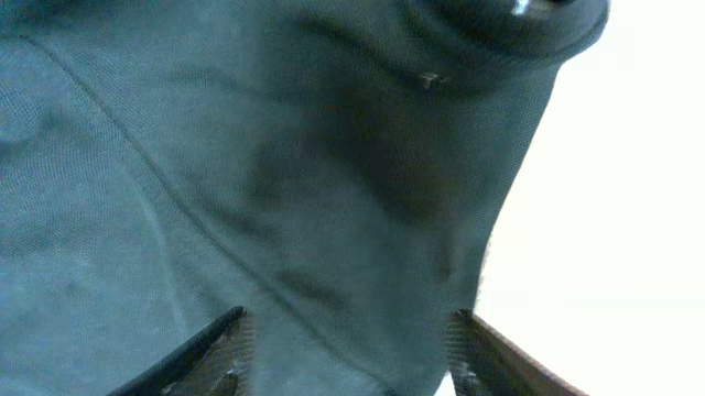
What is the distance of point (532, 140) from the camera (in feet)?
0.379

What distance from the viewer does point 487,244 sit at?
128 mm

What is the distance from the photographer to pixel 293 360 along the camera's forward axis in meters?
0.149

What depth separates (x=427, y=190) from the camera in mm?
122

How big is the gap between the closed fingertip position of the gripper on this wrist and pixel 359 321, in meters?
0.049

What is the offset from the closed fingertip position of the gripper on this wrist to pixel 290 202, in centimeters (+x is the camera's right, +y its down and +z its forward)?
(-2.1, -3.2, 3.6)

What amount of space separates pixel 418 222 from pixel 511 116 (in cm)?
4.6

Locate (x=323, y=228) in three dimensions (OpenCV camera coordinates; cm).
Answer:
(-1.0, 1.2, 13.2)

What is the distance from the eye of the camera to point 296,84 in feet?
0.386

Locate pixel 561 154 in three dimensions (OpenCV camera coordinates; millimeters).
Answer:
(70, -14, 117)

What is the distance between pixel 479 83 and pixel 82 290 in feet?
0.559

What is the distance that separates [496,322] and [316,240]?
7.8 cm

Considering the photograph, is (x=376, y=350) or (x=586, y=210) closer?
(x=586, y=210)

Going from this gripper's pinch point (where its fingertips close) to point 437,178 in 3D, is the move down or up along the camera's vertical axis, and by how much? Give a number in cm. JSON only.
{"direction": "up", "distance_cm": 4.1}

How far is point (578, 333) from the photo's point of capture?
140 millimetres

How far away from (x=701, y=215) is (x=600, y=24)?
7.6cm

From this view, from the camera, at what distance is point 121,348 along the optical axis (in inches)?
5.93

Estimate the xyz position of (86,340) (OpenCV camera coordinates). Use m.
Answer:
(-0.112, 0.061, 0.151)

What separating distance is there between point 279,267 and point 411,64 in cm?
8.7

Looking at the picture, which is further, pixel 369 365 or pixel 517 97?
pixel 369 365

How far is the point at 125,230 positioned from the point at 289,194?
2.63 inches

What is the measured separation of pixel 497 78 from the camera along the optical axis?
0.358 ft

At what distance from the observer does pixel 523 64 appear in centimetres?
10.6

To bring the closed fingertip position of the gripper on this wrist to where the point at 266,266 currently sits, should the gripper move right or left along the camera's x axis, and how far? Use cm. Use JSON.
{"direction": "left", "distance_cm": 3.2}

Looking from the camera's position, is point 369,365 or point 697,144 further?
point 369,365
